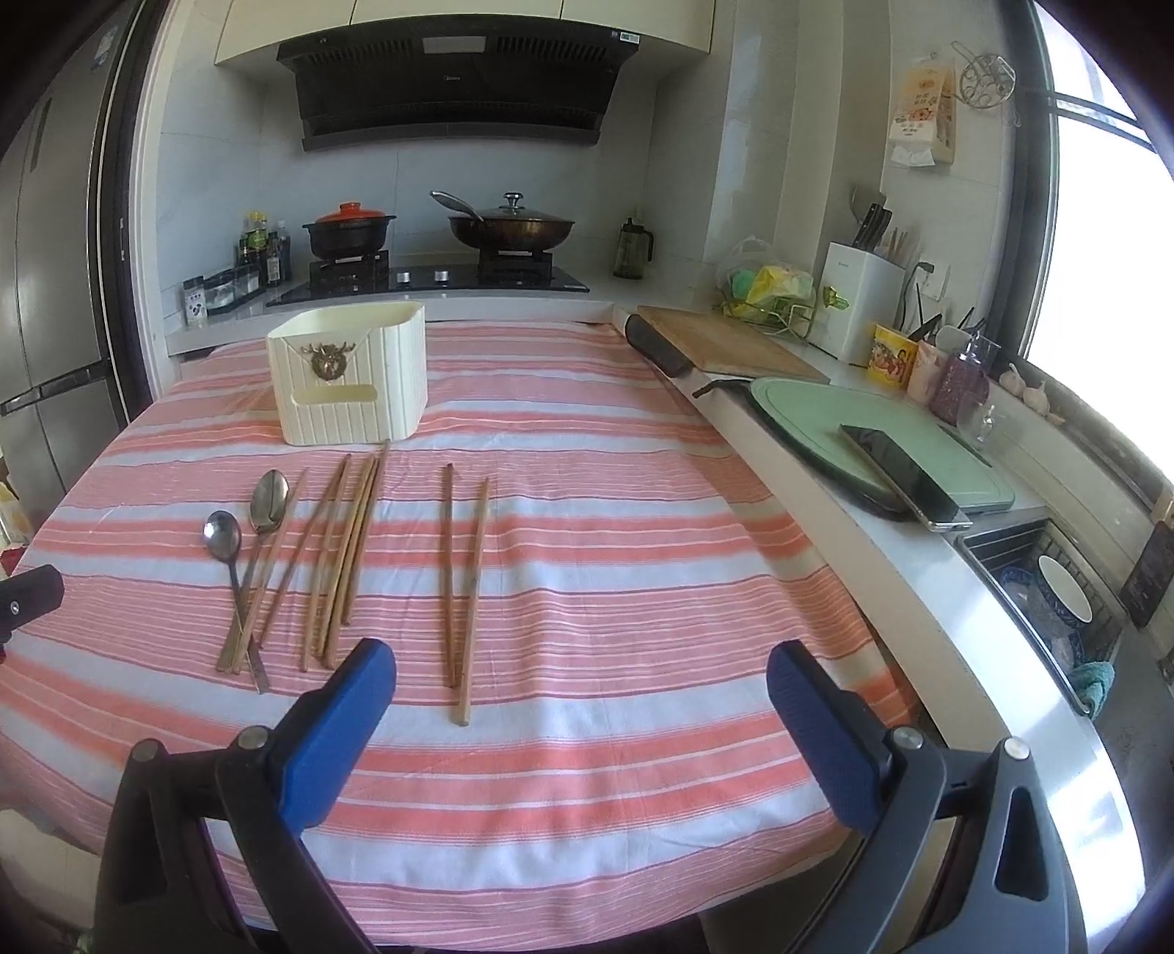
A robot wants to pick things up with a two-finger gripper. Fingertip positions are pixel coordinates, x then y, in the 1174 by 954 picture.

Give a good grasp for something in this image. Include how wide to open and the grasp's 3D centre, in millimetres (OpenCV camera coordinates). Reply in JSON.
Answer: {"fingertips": [[247, 503], [298, 506]], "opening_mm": 59, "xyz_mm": [-269, -3, 328]}

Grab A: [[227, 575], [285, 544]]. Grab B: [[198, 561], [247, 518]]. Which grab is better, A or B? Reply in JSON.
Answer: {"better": "B", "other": "misses"}

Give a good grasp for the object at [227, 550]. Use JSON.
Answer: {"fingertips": [[199, 555], [251, 525]]}

